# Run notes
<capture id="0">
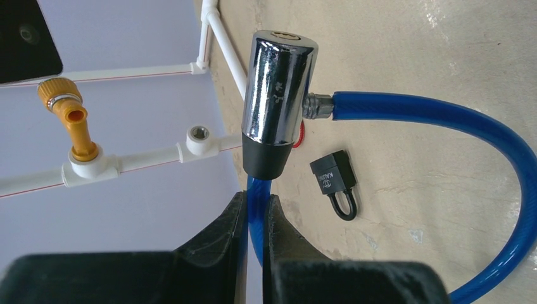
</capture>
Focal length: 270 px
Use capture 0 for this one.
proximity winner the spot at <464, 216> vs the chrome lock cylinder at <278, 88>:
chrome lock cylinder at <278, 88>
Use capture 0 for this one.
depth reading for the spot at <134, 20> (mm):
760
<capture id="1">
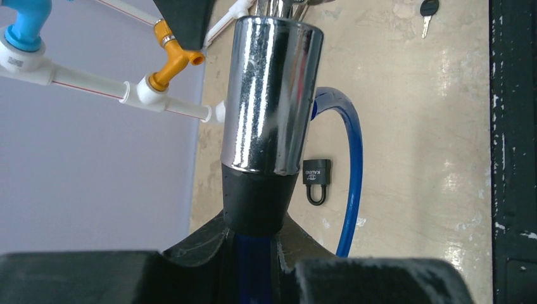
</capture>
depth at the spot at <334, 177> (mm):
517
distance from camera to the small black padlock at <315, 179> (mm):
512
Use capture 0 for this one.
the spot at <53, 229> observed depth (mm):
590
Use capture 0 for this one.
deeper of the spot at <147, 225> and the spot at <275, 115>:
spot at <147, 225>
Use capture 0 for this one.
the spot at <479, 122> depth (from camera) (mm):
117
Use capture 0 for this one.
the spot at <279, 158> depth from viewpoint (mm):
115
